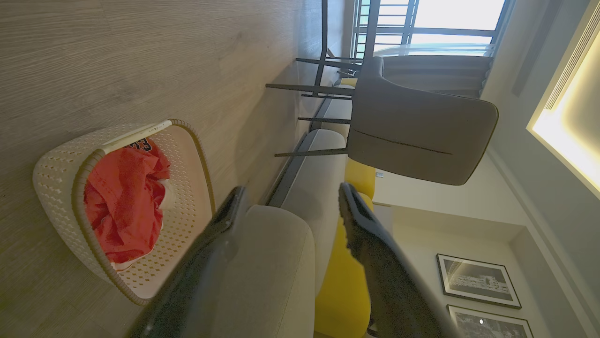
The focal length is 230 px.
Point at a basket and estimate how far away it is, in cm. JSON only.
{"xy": [65, 165], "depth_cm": 26.6}
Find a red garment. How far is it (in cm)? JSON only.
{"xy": [123, 197], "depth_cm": 38.2}
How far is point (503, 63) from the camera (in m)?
2.98
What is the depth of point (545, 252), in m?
2.07
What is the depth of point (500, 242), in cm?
252.8
